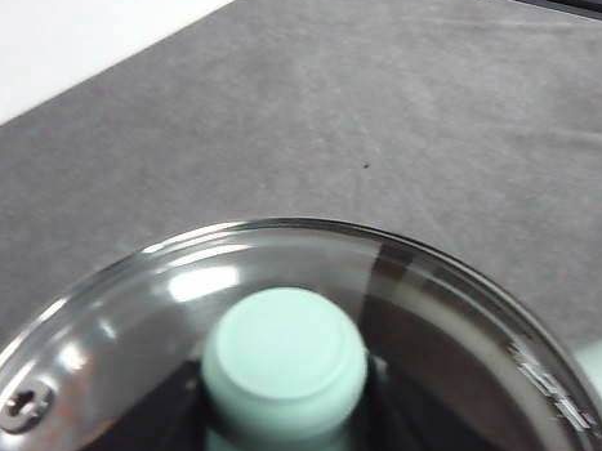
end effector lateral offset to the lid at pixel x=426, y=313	4.2 cm to the right
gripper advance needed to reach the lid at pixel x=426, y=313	5.5 cm
